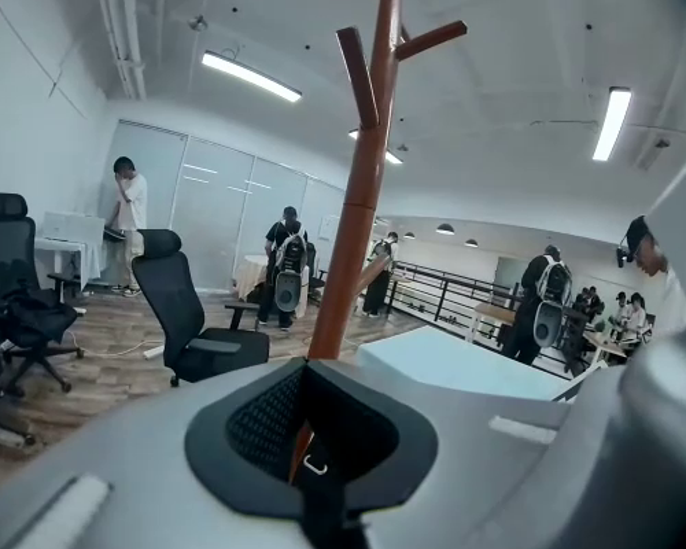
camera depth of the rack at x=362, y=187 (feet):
0.6
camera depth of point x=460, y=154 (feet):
12.5
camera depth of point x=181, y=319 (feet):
3.1
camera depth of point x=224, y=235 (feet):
9.6
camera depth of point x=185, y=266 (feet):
3.7
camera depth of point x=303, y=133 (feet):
11.1
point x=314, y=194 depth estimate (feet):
13.0
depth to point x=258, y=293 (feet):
9.4
